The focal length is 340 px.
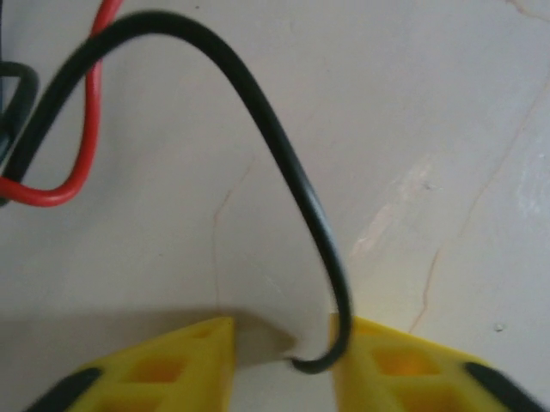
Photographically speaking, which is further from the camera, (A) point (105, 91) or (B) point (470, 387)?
(A) point (105, 91)

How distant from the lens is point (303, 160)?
0.09 m

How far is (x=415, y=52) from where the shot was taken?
9.5cm

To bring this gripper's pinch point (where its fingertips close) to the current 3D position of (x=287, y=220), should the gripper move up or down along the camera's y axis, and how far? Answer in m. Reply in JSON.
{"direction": "up", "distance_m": 0.031}

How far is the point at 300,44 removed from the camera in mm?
91

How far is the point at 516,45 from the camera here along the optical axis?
0.10 m

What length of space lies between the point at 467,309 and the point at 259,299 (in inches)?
2.52

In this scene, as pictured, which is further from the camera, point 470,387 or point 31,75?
point 31,75

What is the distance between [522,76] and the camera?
0.328 ft

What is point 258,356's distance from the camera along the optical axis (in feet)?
0.31

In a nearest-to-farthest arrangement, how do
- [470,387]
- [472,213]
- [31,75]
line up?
[470,387]
[31,75]
[472,213]

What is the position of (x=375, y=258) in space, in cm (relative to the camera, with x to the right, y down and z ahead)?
(2.9, 1.5, 9.7)

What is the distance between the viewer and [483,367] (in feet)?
0.20

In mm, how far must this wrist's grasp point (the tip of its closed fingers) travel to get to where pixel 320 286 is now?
16

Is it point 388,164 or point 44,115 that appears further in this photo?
point 388,164

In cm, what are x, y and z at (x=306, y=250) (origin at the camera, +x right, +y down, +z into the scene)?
(0.9, 1.2, 9.4)

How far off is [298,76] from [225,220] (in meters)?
0.04

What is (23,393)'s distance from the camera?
0.285 ft

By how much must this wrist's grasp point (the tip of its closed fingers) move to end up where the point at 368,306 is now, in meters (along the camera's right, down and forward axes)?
(0.025, -0.005, 0.004)

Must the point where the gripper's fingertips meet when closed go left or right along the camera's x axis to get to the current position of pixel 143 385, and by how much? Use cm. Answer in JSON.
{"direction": "left", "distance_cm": 2.5}

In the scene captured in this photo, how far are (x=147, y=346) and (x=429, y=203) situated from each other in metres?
0.08

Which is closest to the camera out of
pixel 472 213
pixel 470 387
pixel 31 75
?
pixel 470 387

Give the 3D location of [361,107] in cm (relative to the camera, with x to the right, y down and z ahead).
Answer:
(2.4, -2.7, 9.4)

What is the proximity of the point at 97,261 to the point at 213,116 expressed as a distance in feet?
0.16

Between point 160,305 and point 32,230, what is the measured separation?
3.7 cm

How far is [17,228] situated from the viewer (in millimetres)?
84

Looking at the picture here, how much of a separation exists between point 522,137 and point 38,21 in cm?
13.6
